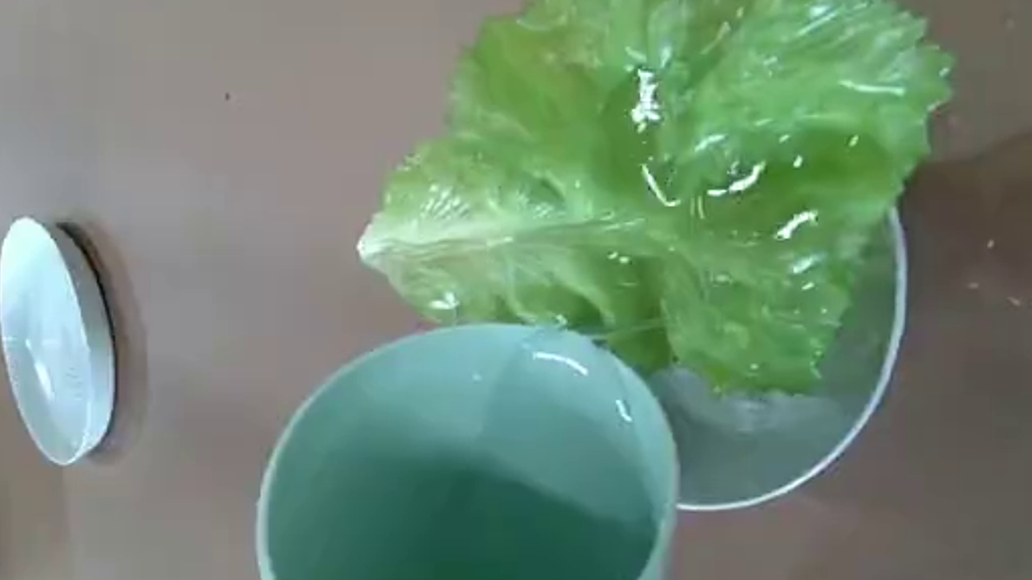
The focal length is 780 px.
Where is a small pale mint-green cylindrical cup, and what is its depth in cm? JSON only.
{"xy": [463, 568], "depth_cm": 17.0}
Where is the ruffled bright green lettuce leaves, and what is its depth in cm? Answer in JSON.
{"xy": [675, 205], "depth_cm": 19.0}
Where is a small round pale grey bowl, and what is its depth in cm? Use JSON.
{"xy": [798, 437], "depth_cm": 19.0}
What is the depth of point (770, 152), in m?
0.170
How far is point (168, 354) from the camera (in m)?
0.490
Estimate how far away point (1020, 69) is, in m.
0.186
